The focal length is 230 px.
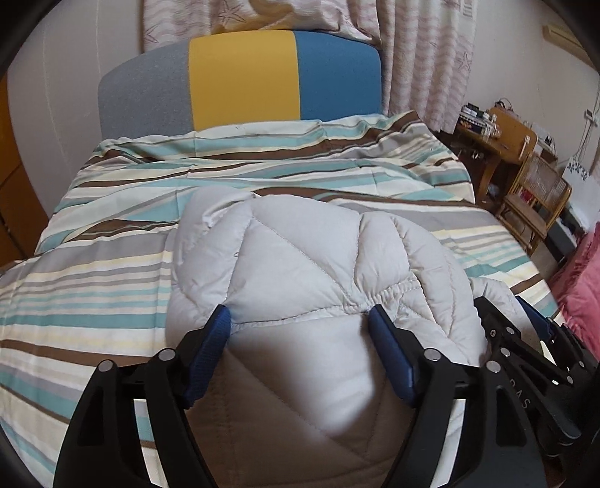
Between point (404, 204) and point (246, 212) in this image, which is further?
point (404, 204)

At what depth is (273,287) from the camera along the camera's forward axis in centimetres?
11.8

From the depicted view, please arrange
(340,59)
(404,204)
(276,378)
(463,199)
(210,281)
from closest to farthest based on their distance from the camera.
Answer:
(276,378) < (210,281) < (404,204) < (463,199) < (340,59)

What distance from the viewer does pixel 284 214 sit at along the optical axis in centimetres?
14.3

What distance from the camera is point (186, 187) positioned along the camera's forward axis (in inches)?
15.27

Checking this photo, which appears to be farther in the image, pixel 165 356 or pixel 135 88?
pixel 135 88

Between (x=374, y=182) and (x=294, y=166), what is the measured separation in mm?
196

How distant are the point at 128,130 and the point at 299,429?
92.3 centimetres

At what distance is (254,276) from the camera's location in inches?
4.81

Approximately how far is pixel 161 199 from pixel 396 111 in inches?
41.42

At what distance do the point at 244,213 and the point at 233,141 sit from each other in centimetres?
63.4

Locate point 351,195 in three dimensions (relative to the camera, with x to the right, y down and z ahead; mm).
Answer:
(77, -83, 337)

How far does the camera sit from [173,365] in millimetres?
66

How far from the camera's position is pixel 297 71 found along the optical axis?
64.2 cm

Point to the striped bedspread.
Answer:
[94,270]

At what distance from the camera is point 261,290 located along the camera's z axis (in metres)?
0.117

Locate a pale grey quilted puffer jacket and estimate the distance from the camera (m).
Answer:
(300,263), 0.127 m

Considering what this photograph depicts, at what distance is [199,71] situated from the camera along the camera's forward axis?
0.545 metres

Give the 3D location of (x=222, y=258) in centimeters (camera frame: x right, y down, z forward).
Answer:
(-4.5, 0.4, 13.1)
